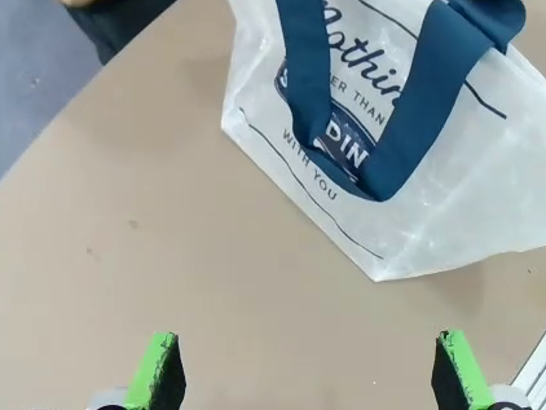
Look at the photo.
[request] How far is the surface at 119,219 beyond the shopping bag @ 423,139 as seen from the camera?
[reply] 0.236 m farther.
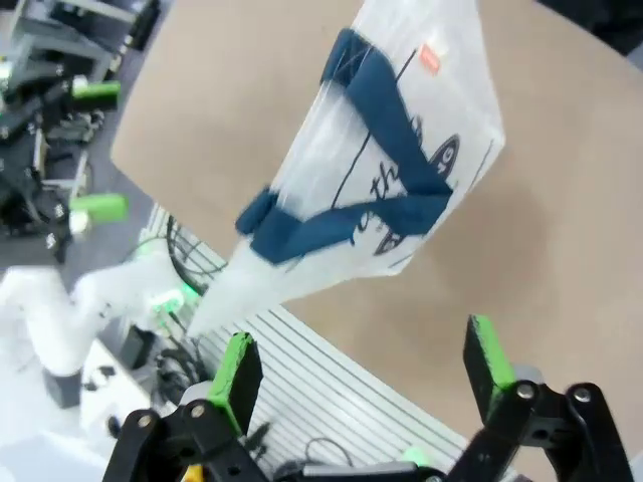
[request] How far is the surface at 115,175 beyond the shopping bag @ 392,171 as seen from the camera?
[reply] 1.599 m farther.
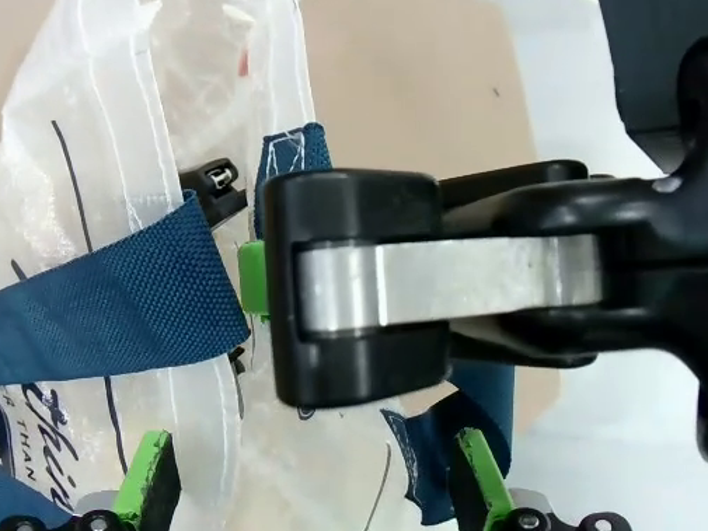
[request] How far is the surface at 387,95 beyond the surface at 34,528 as seen from the camera?
[reply] 0.432 m farther.
